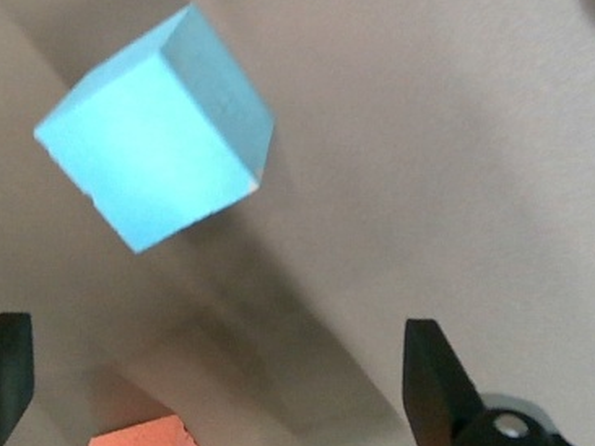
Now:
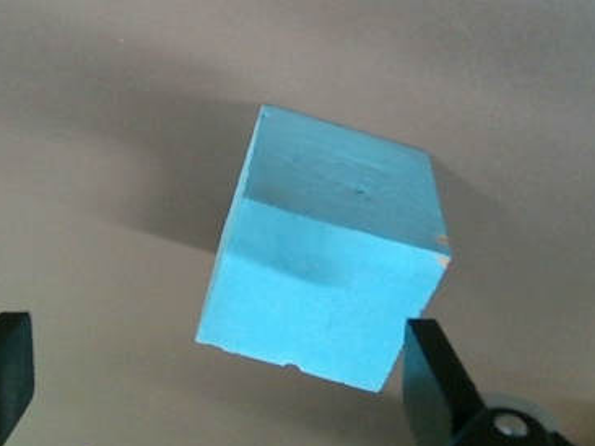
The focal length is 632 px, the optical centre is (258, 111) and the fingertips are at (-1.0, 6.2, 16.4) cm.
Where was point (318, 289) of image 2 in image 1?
[159, 151]
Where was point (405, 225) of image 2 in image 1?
[243, 148]
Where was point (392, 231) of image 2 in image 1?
[234, 146]
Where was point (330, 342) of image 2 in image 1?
[133, 195]
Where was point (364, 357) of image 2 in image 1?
[148, 222]
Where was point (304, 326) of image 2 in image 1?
[125, 172]
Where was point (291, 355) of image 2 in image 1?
[98, 188]
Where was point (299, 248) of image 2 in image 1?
[169, 114]
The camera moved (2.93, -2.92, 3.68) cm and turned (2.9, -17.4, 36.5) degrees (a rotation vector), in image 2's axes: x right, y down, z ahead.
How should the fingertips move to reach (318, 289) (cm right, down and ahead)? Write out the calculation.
In image 1: (159, 151)
Lens distortion: small
With the camera's turn undone = (159, 151) rotated by (-2.9, 17.4, -36.5) degrees = (394, 173)
Parallax in y = 173 − 289 = -116 px
Pixels from centre = 173 − 111 = 62 px
Depth = (focal length × move down − pixels from centre × move ahead) ÷ parallax = (632 × (-2.92) − 62 × 3.68) ÷ (-116) = (-1845.44 − 228.16) ÷ (-116) = -2073.6 ÷ (-116) = 17.9 cm
Right of the camera = (x − centre x) × depth ÷ focal length = (318 − 258) × 17.9 ÷ 632 = 1.7 cm
Down from the camera = (y − centre y) × depth ÷ focal length = (289 − 111) × 17.9 ÷ 632 = 5.0 cm
Offset = (right, down, depth) − fingertips = (1.7, 5.0, 17.9) − (-1.0, 6.2, 16.4) = (2.7, -1.2, 1.5) cm
Between the fingers? no
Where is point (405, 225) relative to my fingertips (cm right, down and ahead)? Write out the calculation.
In image 1: (243, 148)
Lens distortion: small
With the camera's turn undone = (243, 148) rotated by (-2.9, 17.4, -36.5) degrees = (464, 121)
Parallax in y = 121 − 225 = -104 px
Pixels from centre = 121 − 111 = 10 px
Depth = (focal length × move down − pixels from centre × move ahead) ÷ parallax = (632 × (-2.92) − 10 × 3.68) ÷ (-104) = (-1845.44 − 36.8) ÷ (-104) = -1882.24 ÷ (-104) = 18.1 cm
Right of the camera = (x − centre x) × depth ÷ focal length = (405 − 258) × 18.1 ÷ 632 = 4.2 cm
Down from the camera = (y − centre y) × depth ÷ focal length = (225 − 111) × 18.1 ÷ 632 = 3.3 cm
Offset = (right, down, depth) − fingertips = (4.2, 3.3, 18.1) − (-1.0, 6.2, 16.4) = (5.2, -2.9, 1.7) cm
Between the fingers? no
